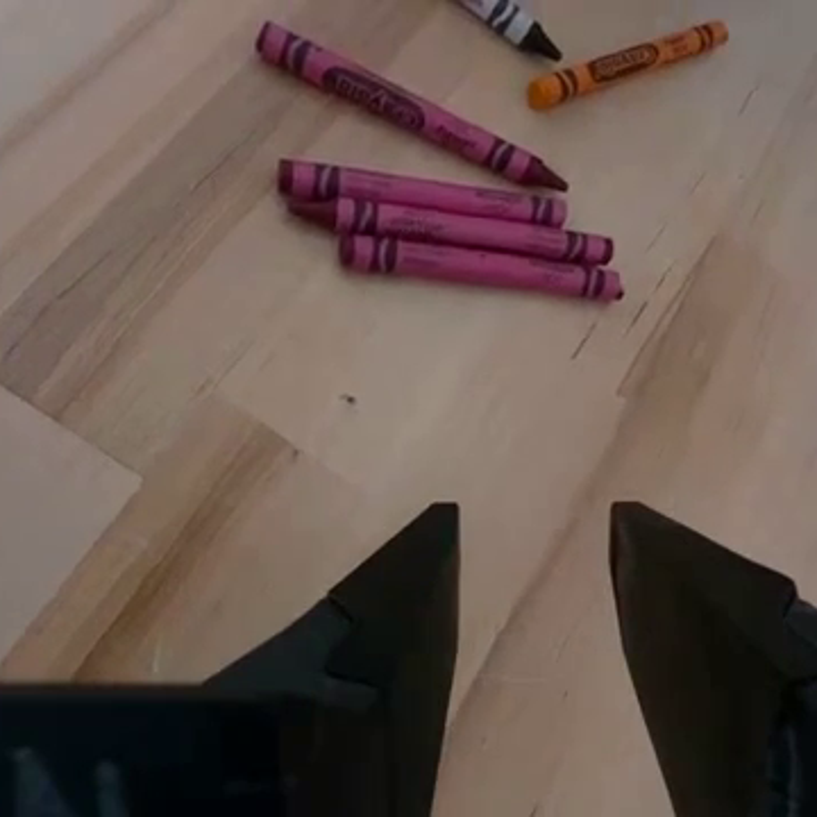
### Based on the image, should the gripper go right or left to steer clear of the magenta crayon at (371, 253)?
[A] right
[B] left
A

### Relative to the magenta crayon at (371, 253), is the orange crayon at (577, 80) up or down in the image?
[A] up
[B] down
A

### Hey, can you tell whether the orange crayon at (577, 80) is left or right of the gripper in this picture?
[A] left
[B] right
B

### is the pink crayon at (316, 182) left of the gripper?
[A] Yes
[B] No
A

### Considering only vertical motion in the image, which direction moves the gripper away from the pink crayon at (316, 182)?
[A] up
[B] down
B

